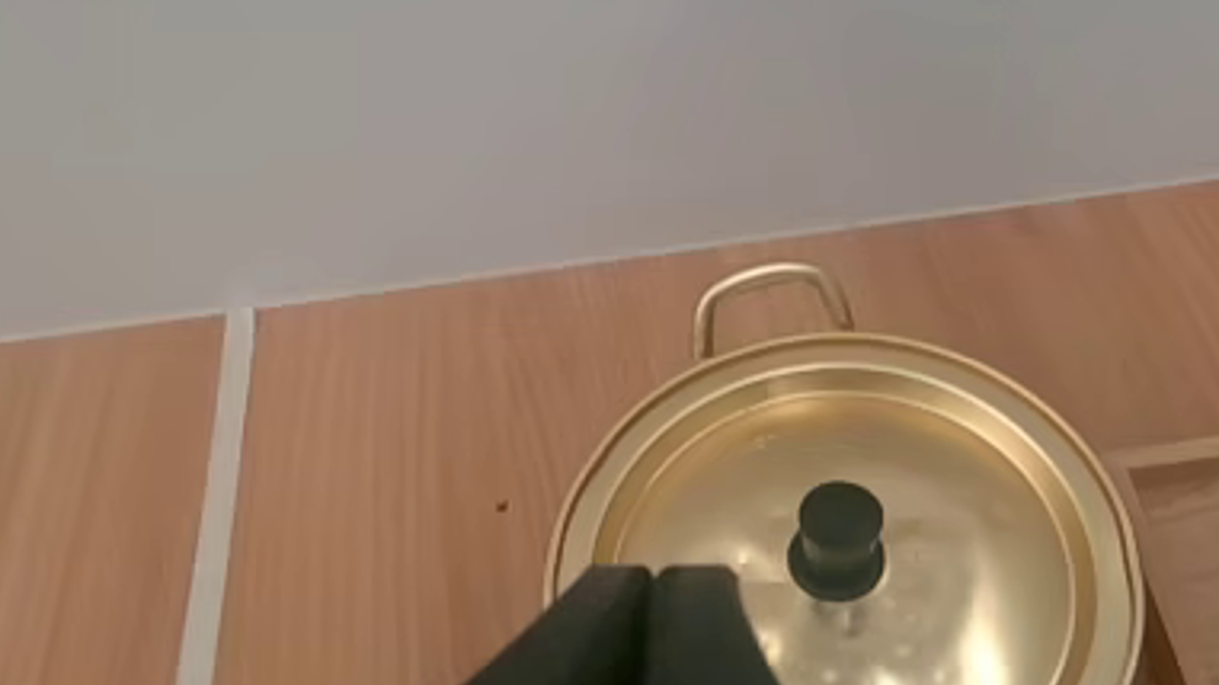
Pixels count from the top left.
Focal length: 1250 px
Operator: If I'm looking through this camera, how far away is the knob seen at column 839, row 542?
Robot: 0.333 m.
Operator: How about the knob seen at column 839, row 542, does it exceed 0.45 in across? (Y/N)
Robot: Y.
